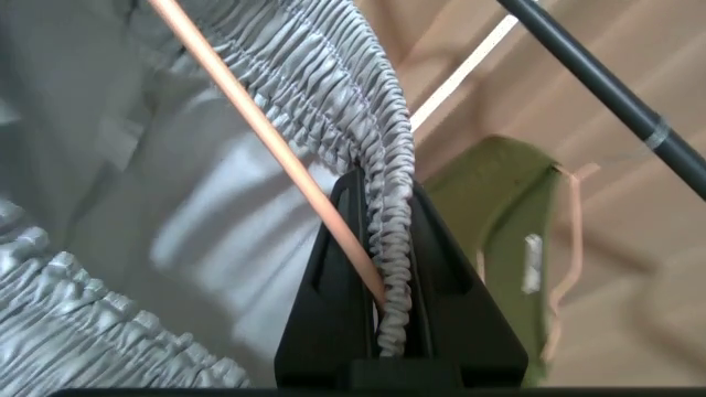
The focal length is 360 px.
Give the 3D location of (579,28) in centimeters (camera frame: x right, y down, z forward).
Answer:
(29.9, -22.1, 46.3)

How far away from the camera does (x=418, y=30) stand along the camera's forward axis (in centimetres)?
57.0

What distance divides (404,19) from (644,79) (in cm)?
34.2

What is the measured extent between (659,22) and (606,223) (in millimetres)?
271

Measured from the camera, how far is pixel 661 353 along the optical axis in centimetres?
55.7

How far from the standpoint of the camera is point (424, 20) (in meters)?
0.559

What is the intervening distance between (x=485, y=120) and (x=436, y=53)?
134 mm

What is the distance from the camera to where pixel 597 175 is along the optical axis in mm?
514

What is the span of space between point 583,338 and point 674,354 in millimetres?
118

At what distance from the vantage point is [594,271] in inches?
22.64

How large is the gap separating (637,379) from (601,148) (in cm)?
41.3

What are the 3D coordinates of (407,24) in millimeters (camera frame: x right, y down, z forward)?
(93, -279, 578)

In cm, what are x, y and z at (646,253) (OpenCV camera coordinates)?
(43.8, 8.2, 52.4)

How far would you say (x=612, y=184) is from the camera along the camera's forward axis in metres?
0.508

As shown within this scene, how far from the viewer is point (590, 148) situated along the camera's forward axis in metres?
0.507

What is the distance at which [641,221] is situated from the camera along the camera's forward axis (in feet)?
1.682

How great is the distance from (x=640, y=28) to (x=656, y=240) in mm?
293

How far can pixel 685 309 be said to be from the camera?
0.520 metres

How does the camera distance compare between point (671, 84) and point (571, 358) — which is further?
point (571, 358)
